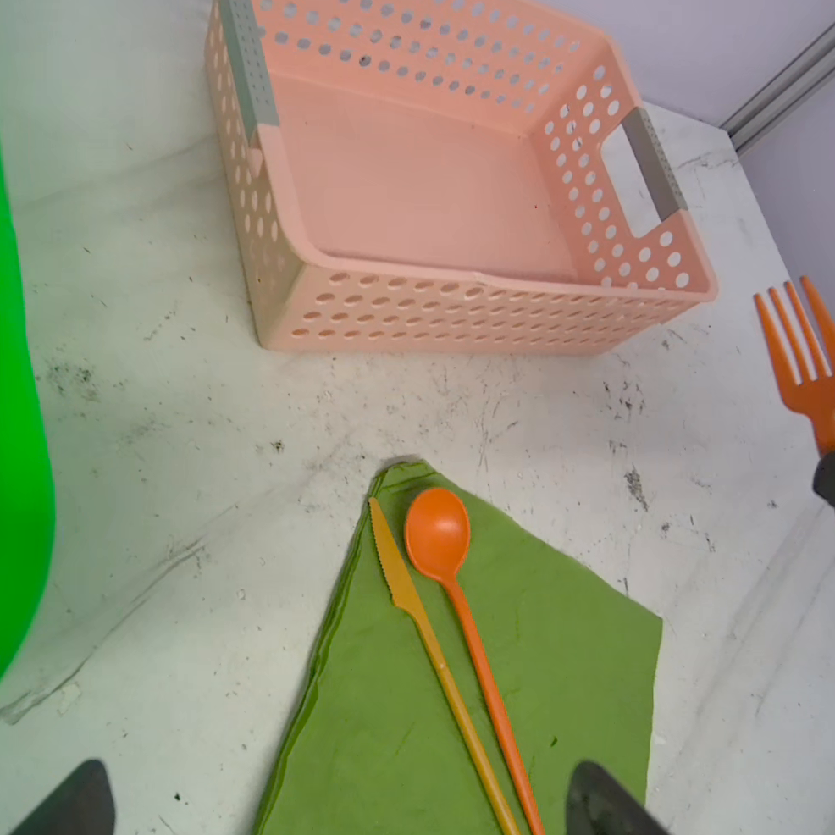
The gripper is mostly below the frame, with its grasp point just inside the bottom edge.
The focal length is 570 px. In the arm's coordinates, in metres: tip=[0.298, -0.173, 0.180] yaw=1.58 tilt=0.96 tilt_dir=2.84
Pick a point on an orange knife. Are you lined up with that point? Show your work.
Orange knife: at (413, 612)
Going straight down, the gripper lands at: (177, 774)
Error right in the picture ~ 0.106 m
Error up in the picture ~ 0.066 m
Picture right, in the arm's axes = (cos(yaw), sin(yaw)) = (cos(1.58), sin(1.58)) = (-0.009, 1.000)
Picture up, in the arm's axes = (-sin(yaw), cos(yaw)) = (-1.000, -0.009)
Move = error right * picture right + error up * picture up = 0.106 * (-0.009, 1.000) + 0.066 * (-1.000, -0.009) = (-0.067, 0.105) m
New position = tip + move = (0.298, -0.173) + (-0.067, 0.105) = (0.231, -0.068) m
Length of the move = sqrt((-0.067)**2 + 0.105**2) = 0.125 m
Lined up (within 0.02 m)? 0.125 >= 0.02, so no
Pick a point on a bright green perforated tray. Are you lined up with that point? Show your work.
Bright green perforated tray: at (5, 411)
Going straight down, the gripper lands at: (177, 774)
Error right in the picture ~ -0.070 m
Error up in the picture ~ 0.082 m
Picture right, in the arm's axes = (cos(yaw), sin(yaw)) = (cos(1.58), sin(1.58)) = (-0.009, 1.000)
Picture up, in the arm's axes = (-sin(yaw), cos(yaw)) = (-1.000, -0.009)
Move = error right * picture right + error up * picture up = -0.070 * (-0.009, 1.000) + 0.082 * (-1.000, -0.009) = (-0.081, -0.071) m
New position = tip + move = (0.298, -0.173) + (-0.081, -0.071) = (0.217, -0.244) m
Length of the move = sqrt((-0.081)**2 + (-0.071)**2) = 0.108 m
Lined up (within 0.02 m)? 0.108 >= 0.02, so no
